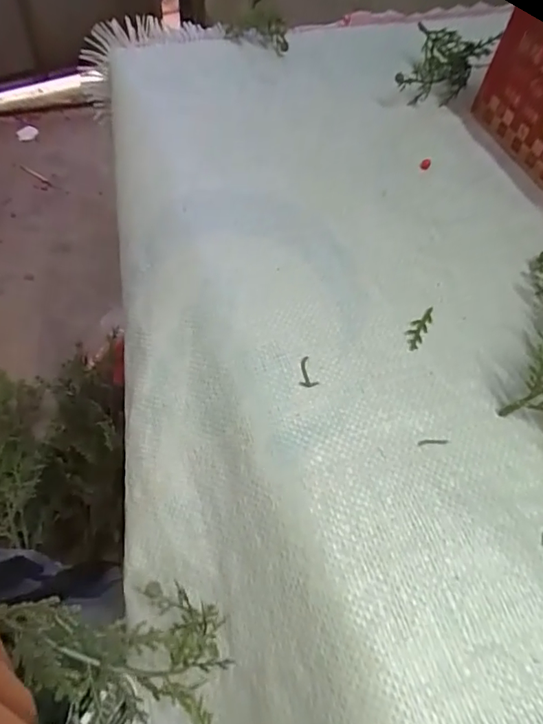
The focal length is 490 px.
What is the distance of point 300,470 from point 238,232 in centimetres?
15.6

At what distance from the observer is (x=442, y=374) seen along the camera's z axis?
0.883ft

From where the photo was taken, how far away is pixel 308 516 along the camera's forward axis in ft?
0.740

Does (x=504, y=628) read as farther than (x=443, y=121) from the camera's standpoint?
No

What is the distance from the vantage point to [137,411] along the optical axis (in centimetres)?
29.1

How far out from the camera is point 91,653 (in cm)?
19.0

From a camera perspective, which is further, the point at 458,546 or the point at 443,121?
the point at 443,121

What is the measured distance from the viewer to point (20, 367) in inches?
43.33

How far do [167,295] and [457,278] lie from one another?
181 mm

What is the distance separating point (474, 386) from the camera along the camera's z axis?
0.874 ft

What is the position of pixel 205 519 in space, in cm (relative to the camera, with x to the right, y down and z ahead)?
(-3.4, 8.2, 25.7)

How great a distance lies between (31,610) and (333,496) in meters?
0.131

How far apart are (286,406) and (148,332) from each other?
0.105m

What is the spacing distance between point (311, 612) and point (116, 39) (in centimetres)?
47.4

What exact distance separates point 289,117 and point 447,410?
1.200ft

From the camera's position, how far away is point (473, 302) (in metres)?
0.299

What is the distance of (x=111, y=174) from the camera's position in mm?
1409

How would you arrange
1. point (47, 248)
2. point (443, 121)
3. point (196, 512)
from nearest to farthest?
point (196, 512) < point (443, 121) < point (47, 248)

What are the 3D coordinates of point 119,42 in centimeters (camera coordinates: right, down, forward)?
(-13.5, -28.3, 43.7)

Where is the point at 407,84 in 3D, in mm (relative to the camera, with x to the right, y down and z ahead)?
(107, -218, 388)

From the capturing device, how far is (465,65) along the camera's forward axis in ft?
1.326

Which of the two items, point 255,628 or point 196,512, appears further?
point 196,512

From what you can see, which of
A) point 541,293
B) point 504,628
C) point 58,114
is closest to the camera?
point 504,628
